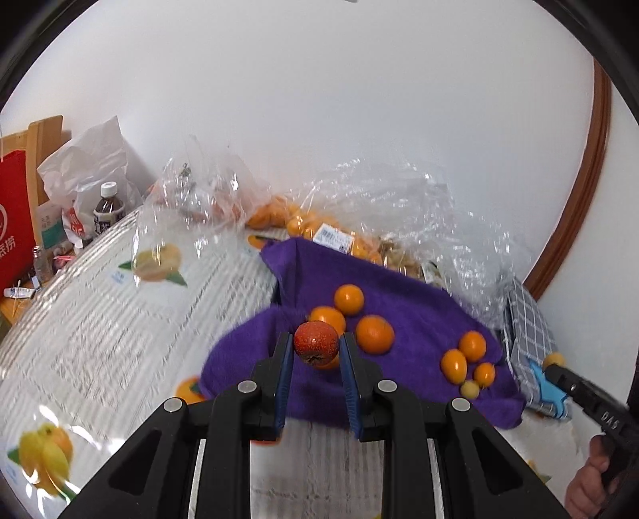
Question: Does the spot at [264, 324] appear deeper in the image than the spot at [396, 256]?
[a] Yes [b] No
Answer: b

Question: farther from camera: the spot at [413, 198] or the spot at [320, 358]?
[a] the spot at [413, 198] [b] the spot at [320, 358]
Answer: a

Question: How much distance separates the camera from the spot at [325, 487]?
[a] 12.5 centimeters [b] 25.5 centimeters
Answer: a

